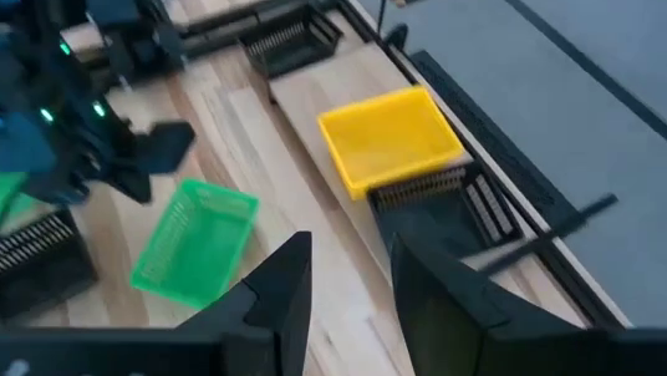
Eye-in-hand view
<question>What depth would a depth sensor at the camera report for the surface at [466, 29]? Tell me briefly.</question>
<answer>Relative to the camera, the surface at [466, 29] sits at a depth of 204.5 centimeters.</answer>
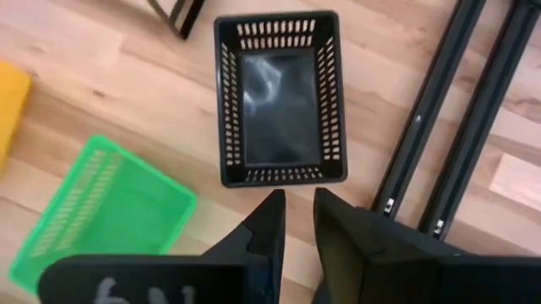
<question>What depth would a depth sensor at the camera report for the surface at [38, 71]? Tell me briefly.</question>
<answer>Relative to the camera, the surface at [38, 71] sits at a depth of 29.7 centimeters.</answer>
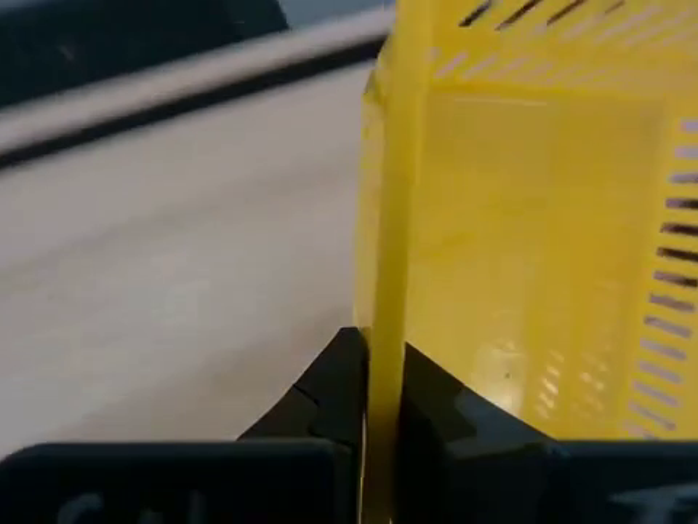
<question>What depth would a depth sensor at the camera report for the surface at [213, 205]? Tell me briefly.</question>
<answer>Relative to the camera, the surface at [213, 205] sits at a depth of 24.7 centimeters.</answer>
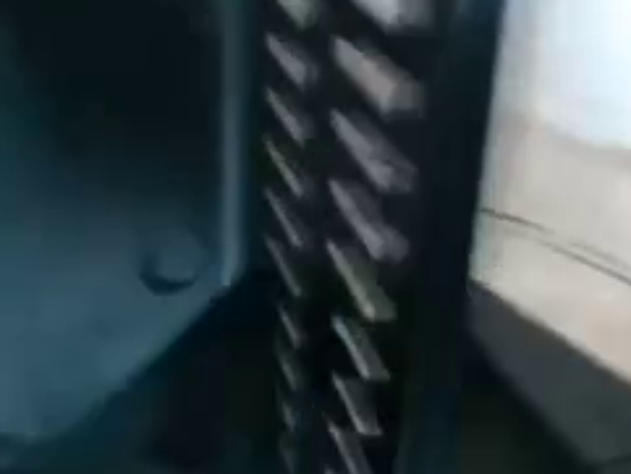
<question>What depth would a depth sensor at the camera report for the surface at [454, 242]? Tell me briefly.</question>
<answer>Relative to the camera, the surface at [454, 242] sits at a depth of 6.9 centimeters.</answer>
